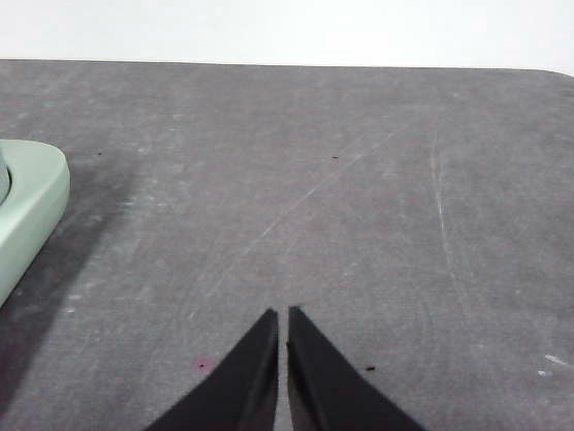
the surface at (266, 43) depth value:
66.7 cm
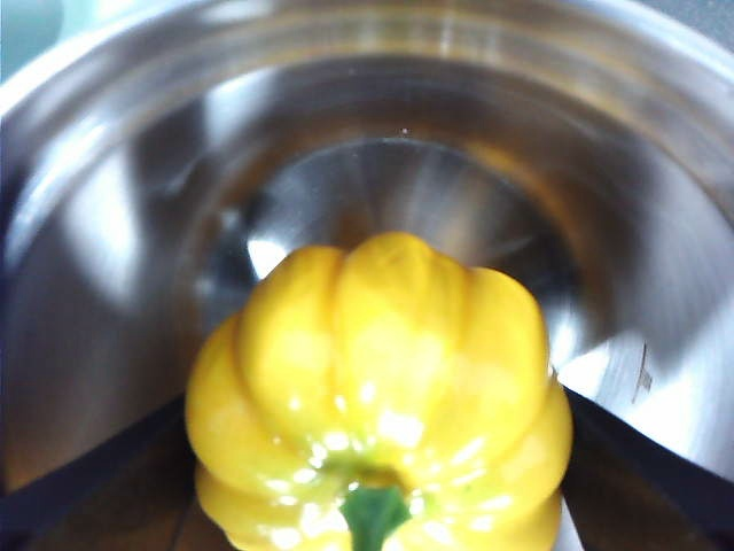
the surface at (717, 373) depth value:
14.1 cm
